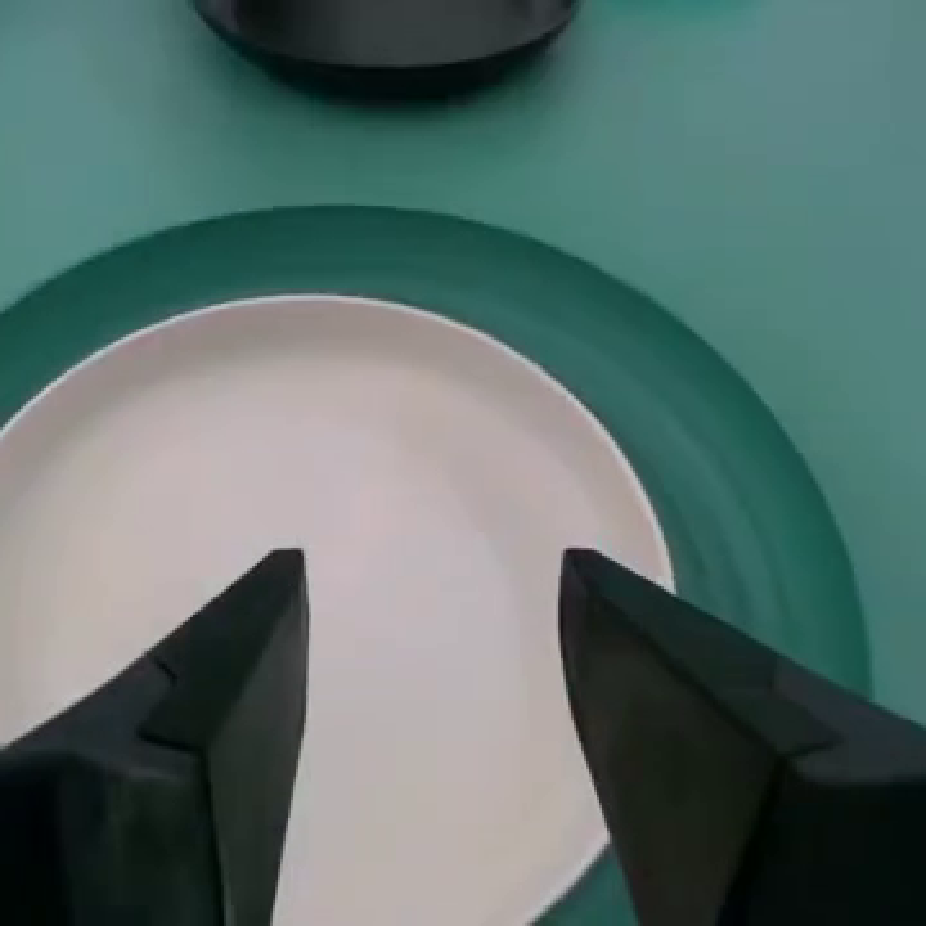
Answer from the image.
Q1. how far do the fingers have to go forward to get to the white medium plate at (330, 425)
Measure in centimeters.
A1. 14.5

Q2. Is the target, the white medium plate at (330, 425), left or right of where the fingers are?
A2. left

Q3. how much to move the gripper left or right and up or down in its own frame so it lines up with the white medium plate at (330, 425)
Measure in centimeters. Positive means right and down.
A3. -1.8, 2.1

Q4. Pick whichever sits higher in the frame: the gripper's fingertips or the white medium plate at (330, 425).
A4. the white medium plate at (330, 425)

